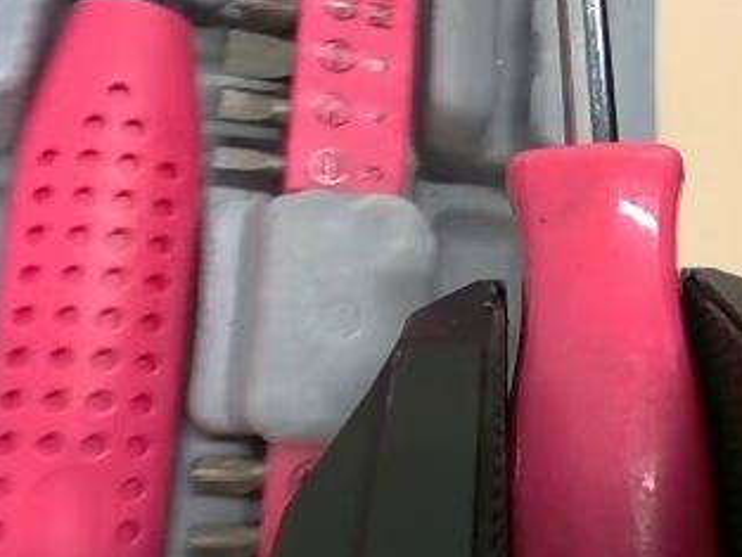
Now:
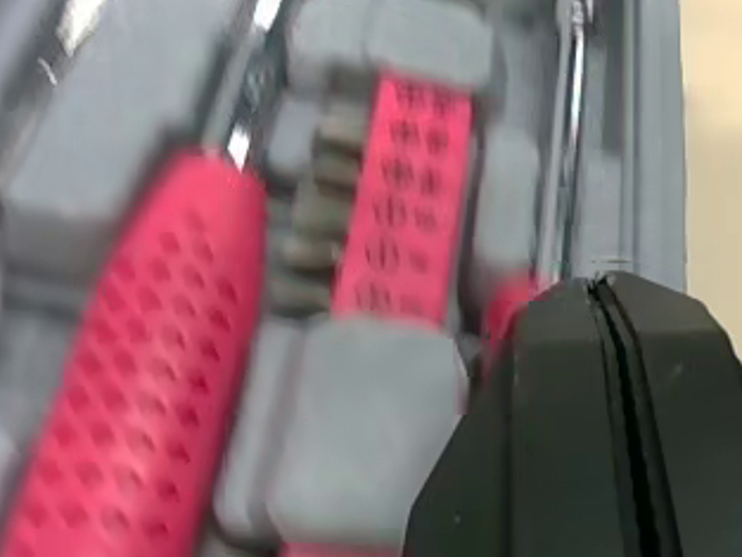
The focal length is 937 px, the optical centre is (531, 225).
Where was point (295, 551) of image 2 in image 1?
[279, 450]
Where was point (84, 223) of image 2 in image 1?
out of view
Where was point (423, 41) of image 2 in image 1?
out of view
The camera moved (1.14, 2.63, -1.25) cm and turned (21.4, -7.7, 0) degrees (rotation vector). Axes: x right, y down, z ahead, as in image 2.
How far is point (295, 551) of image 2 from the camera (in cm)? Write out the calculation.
In image 1: (279, 450)
Lens distortion: small
Without the rotation = (279, 450) rotated by (-21.4, 7.7, 0) degrees = (379, 865)
Shift in y = 865 - 551 = 314 px
Pixels from centre = 865 - 225 = 640 px
Depth = (focal length * move down - pixels from centre * move ahead) / shift = (937 * 2.63 - 640 * (-1.25)) / 314 = (2464.31 - (-800)) / 314 = 3264.31 / 314 = 10.4 cm
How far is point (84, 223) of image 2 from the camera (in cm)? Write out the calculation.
In image 1: out of view, so can't triangulate
Depth: about 12.3 cm
